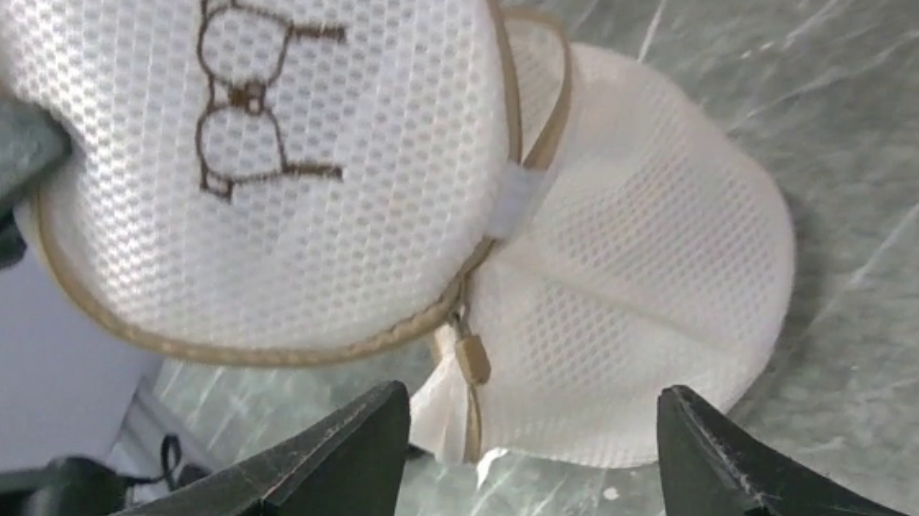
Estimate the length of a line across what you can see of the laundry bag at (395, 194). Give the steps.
Physical size: about 25.8 cm
Edge pixels: (35, 194), (778, 194)
Size in the image = 778 - 35 = 743 px
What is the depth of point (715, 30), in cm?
37.5
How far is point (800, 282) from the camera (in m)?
0.302
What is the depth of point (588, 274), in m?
0.246
